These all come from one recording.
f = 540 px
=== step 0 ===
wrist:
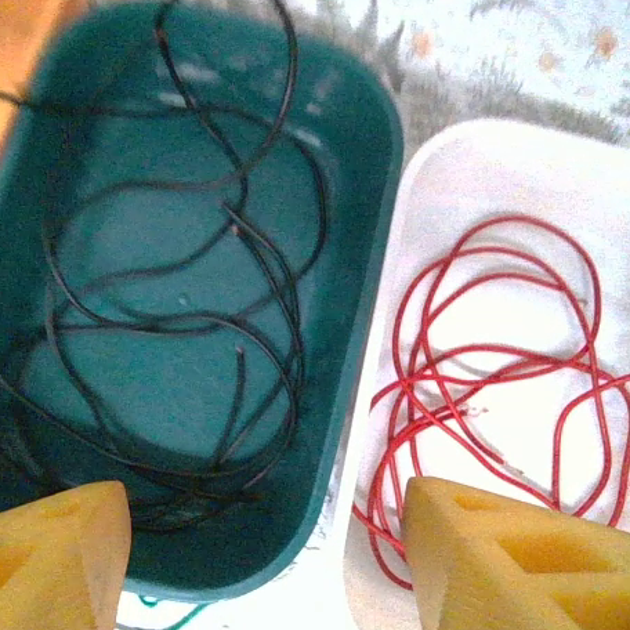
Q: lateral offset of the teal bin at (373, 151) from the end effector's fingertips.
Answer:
right: 5.4 centimetres
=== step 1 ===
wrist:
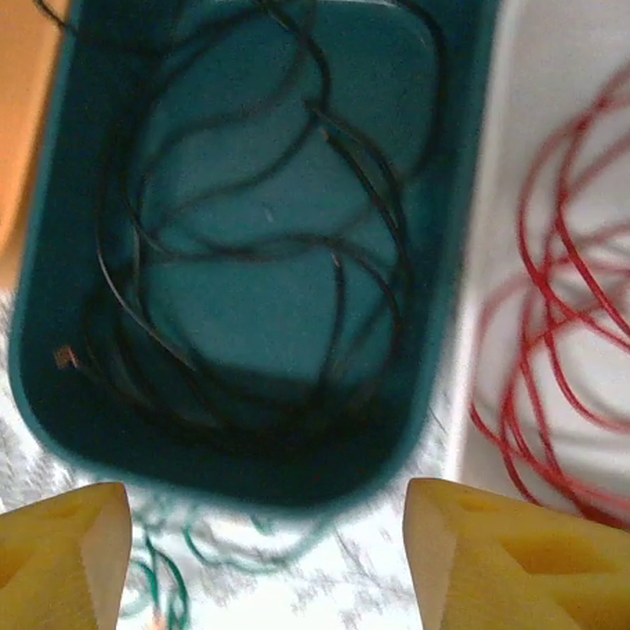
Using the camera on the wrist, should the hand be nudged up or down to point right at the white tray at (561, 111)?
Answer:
up
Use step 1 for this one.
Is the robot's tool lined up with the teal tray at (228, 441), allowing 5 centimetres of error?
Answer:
no
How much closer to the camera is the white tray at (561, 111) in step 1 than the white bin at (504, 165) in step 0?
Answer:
3.7 centimetres
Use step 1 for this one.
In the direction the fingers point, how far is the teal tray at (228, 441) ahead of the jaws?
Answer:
12.8 centimetres
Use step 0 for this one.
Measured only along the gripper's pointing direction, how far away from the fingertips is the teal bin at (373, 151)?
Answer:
19.2 centimetres
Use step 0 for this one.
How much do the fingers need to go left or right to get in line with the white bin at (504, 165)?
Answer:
right: 12.3 centimetres
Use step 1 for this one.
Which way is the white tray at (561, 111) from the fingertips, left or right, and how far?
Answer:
right: 13.1 centimetres
